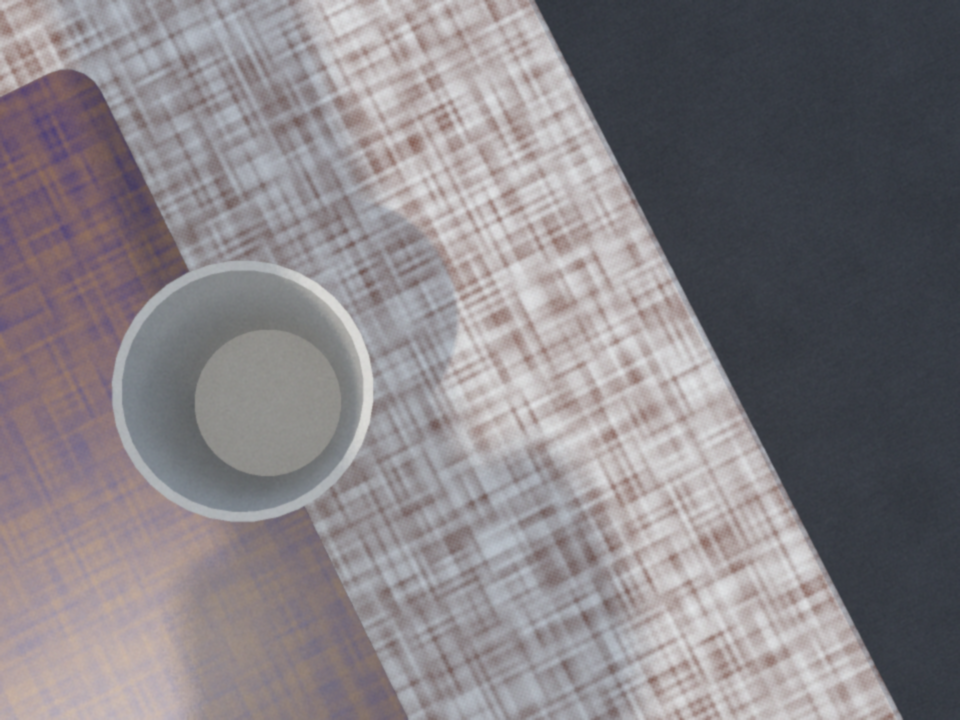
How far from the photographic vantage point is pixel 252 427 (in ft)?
2.590

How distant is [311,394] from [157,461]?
0.086 m

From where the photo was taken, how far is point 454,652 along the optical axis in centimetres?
79.0

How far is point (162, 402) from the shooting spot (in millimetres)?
751

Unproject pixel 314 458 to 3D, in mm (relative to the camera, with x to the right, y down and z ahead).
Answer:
(-58, 34, 789)

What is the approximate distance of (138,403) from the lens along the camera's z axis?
72.4 centimetres

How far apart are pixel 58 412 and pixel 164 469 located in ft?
0.298

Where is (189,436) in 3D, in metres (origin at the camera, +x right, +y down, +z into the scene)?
(-0.100, 0.026, 0.773)

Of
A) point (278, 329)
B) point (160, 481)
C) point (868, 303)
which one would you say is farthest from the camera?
point (868, 303)

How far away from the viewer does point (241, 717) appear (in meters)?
0.787

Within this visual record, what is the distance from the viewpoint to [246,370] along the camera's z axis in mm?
791

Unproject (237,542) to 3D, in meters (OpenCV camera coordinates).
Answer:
(-0.085, 0.064, 0.791)

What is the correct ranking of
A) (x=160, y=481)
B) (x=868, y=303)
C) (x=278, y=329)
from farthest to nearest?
(x=868, y=303)
(x=278, y=329)
(x=160, y=481)

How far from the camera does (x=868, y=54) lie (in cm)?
171.4

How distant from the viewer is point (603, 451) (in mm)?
795

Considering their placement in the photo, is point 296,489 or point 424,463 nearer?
point 296,489

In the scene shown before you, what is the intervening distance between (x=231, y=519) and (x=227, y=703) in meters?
0.110

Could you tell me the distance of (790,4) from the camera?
171.6cm

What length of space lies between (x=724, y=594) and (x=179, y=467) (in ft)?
0.650

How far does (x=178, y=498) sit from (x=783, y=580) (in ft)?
0.728

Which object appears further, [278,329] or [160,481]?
[278,329]

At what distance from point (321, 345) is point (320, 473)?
65 millimetres
